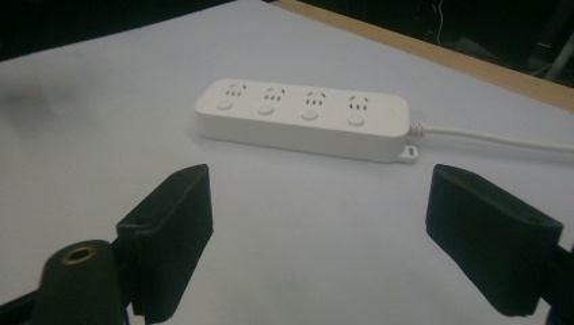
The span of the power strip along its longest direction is 196 mm.
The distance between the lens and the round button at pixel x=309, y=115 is 267 mm.
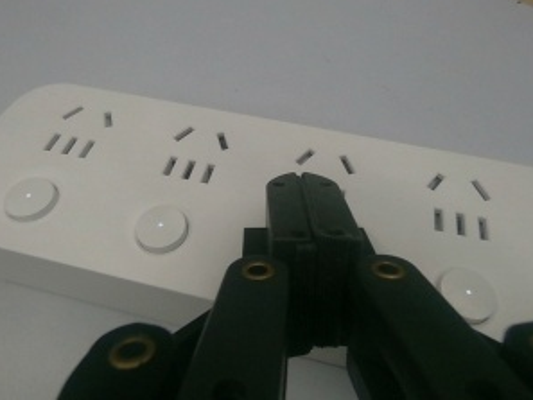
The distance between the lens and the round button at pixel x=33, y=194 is 116 mm.
